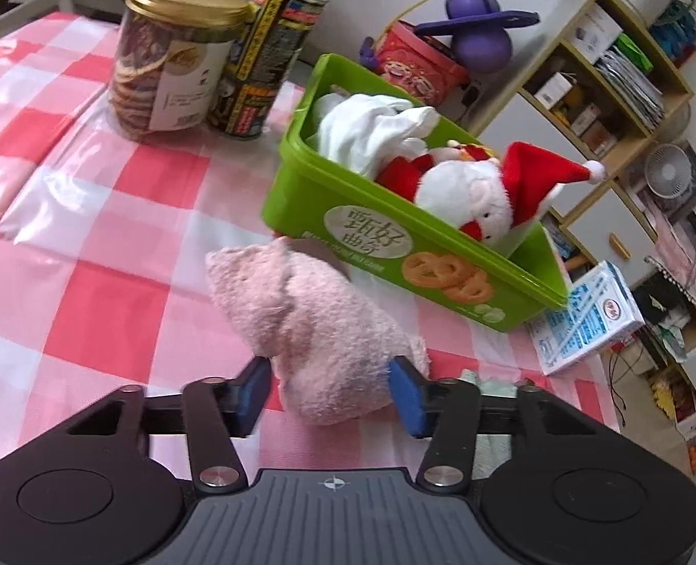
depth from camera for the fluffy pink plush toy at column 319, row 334 roughly 14.7 centimeters
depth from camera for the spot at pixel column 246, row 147 roughly 27.7 centimeters
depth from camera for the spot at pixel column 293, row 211 roughly 22.6 centimeters
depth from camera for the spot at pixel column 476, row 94 roughly 104.0 centimeters
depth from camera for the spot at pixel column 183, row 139 roughly 24.6 centimeters
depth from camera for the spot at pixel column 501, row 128 roughly 89.6 centimeters
